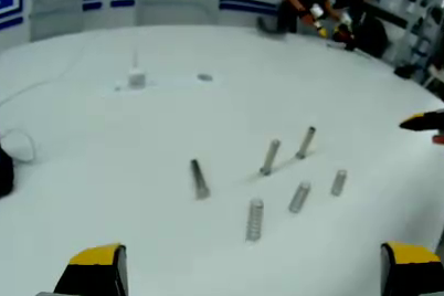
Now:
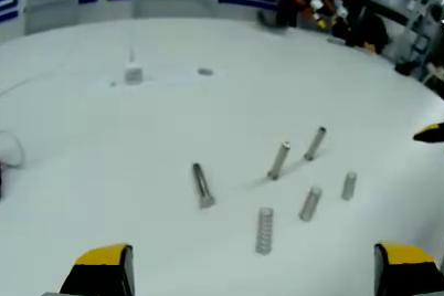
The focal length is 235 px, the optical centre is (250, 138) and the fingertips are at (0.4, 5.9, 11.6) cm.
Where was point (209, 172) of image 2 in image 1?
[206, 168]
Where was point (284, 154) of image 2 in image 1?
[274, 150]
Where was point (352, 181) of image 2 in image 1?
[343, 178]
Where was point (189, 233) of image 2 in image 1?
[184, 223]
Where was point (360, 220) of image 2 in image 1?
[349, 214]
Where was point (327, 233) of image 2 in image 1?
[317, 226]
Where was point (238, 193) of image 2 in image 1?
[231, 187]
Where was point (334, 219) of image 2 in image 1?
[323, 212]
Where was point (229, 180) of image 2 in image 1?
[224, 175]
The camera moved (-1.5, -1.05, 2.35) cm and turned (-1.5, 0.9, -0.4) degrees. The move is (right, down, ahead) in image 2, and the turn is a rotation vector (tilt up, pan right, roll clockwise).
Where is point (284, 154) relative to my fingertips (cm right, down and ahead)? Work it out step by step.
Match in image 1: (274, 150)
Lens distortion: small
Without the rotation = (274, 150) rotated by (1.5, -0.9, 0.4) degrees = (270, 144)
Parallax in x = 270 − 284 = -14 px
Pixels from centre = 270 − 250 = 20 px
Depth = (focal length × move right − pixels from centre × move ahead) / parallax = (235 × (-1.5) − 20 × 2.35) / (-14) = (-352.5 − 47) / (-14) = -399.5 / (-14) = 28.5 cm
Right of the camera = (x − centre x) × depth / focal length = (284 − 250) × 28.5 / 235 = 4.1 cm
Down from the camera = (y − centre y) × depth / focal length = (154 − 138) × 28.5 / 235 = 1.9 cm
Offset = (right, down, depth) − fingertips = (4.1, 1.9, 28.5) − (0.4, 5.9, 11.6) = (3.7, -4.0, 16.9) cm
Between the fingers? no
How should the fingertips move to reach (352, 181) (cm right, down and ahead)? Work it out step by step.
Match in image 1: (343, 178)
Lens distortion: too large to triangulate
Depth ≈ 32.3 cm
Right of the camera ≈ 15.3 cm
Down from the camera ≈ 6.5 cm
Offset = (right, down, depth) − fingertips = (15.3, 6.5, 32.3) − (0.4, 5.9, 11.6) = (14.9, 0.6, 20.7) cm
Between the fingers? no
